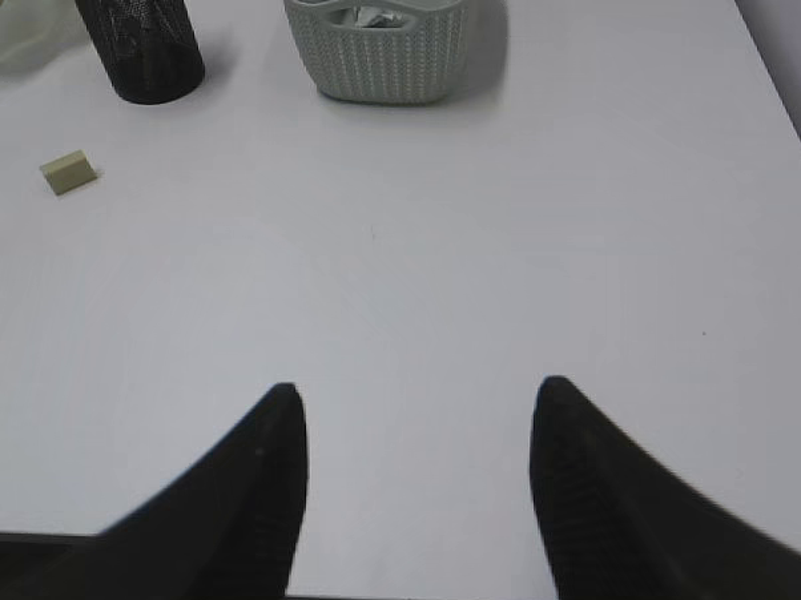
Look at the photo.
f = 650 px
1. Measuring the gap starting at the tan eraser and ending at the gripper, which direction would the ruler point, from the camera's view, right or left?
right
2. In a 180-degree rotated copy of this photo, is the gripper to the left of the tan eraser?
yes
